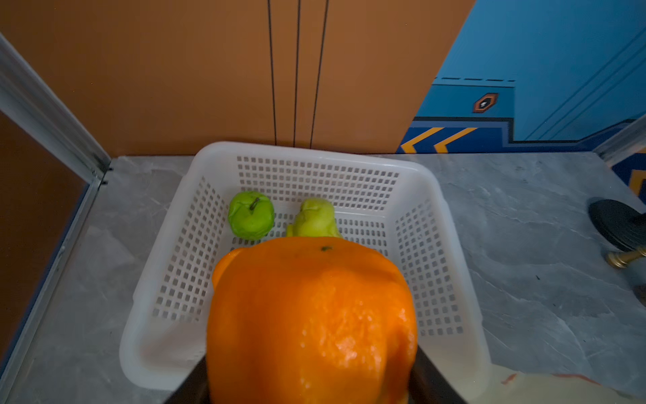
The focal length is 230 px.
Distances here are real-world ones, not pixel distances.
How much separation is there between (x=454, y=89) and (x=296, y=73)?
29.2 cm

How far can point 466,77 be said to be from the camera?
1.314 feet

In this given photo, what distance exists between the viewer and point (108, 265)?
0.321m

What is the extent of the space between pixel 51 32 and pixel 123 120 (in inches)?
4.91

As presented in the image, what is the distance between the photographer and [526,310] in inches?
14.16

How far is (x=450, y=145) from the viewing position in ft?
1.754

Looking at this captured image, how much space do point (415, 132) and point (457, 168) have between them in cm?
12.3

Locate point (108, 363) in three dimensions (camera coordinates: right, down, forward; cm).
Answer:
(-24.9, 18.4, 26.9)

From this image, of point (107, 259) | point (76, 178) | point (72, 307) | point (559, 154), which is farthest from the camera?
point (559, 154)

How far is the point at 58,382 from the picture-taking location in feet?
0.841

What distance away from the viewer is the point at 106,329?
0.284 m

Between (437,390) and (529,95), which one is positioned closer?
(437,390)

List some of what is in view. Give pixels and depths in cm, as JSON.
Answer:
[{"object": "round orange fruit", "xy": [315, 315], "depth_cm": 5.6}, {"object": "white plastic basket", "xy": [307, 154], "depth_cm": 32.9}]

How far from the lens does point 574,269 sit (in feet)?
1.331

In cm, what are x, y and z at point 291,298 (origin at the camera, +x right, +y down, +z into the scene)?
(-0.7, 2.4, 5.8)

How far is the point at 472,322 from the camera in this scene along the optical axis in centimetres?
23.9

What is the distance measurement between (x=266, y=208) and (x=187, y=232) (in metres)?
0.102

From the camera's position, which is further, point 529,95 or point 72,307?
point 529,95
